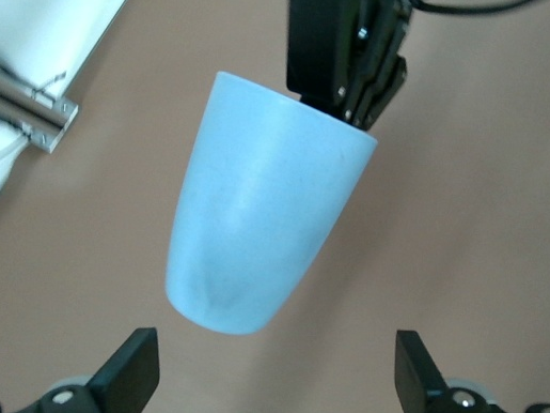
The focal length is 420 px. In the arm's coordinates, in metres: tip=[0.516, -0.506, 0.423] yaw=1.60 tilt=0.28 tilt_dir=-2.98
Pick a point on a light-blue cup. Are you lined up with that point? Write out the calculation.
Light-blue cup: at (276, 167)
Going straight down, the gripper lands at: (308, 299)
Offset right in the image ≈ -0.006 m
Offset up in the image ≈ 0.092 m
Image right, in the arm's axes = (cos(yaw), sin(yaw)) = (cos(1.60), sin(1.60)) = (-0.029, 1.000)
Image up, in the arm's axes = (-sin(yaw), cos(yaw)) = (-1.000, -0.029)
Move = offset right × image right + offset up × image up = -0.006 × (-0.029, 1.000) + 0.092 × (-1.000, -0.029) = (-0.092, -0.009) m
Goal = tip + move = (0.516, -0.506) + (-0.092, -0.009) = (0.424, -0.515) m
Distance to move = √((-0.092)² + (-0.009)²) = 0.092 m
Lined up (within 0.02 m)? 0.092 ≥ 0.02, so no
